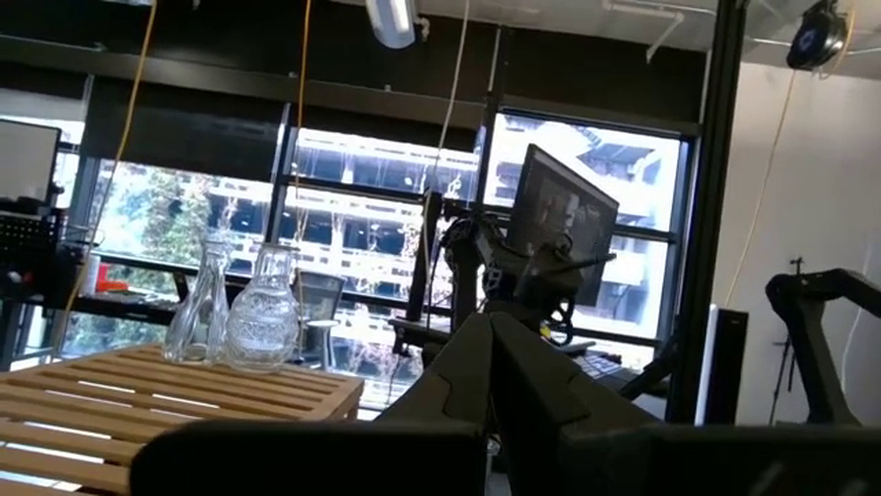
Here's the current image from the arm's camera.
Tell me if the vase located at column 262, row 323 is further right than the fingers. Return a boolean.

False

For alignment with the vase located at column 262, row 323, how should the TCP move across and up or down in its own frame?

19.8 cm left / 16.8 cm down.

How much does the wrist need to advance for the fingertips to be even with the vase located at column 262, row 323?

Approx. 30.7 cm.

